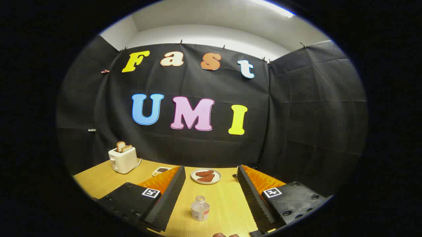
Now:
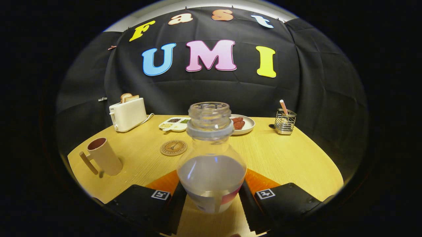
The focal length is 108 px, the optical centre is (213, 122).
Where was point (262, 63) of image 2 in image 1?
[234, 122]
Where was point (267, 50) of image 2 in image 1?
[241, 108]
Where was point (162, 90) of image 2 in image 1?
[149, 140]
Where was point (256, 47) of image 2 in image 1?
[232, 106]
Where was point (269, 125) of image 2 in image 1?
[233, 175]
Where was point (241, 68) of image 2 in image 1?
[215, 128]
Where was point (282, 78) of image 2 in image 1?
[249, 134]
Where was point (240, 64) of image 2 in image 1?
[216, 124]
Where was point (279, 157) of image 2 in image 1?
[234, 200]
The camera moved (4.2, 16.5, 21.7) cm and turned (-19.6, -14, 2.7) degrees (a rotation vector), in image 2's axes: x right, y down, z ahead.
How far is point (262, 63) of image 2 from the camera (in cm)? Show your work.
Match in image 1: (234, 122)
Lens distortion: too large to triangulate
Estimated depth ≈ 58.9 cm
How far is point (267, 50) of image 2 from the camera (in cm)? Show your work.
Match in image 1: (241, 108)
Lens distortion: too large to triangulate
Estimated depth ≈ 54.3 cm
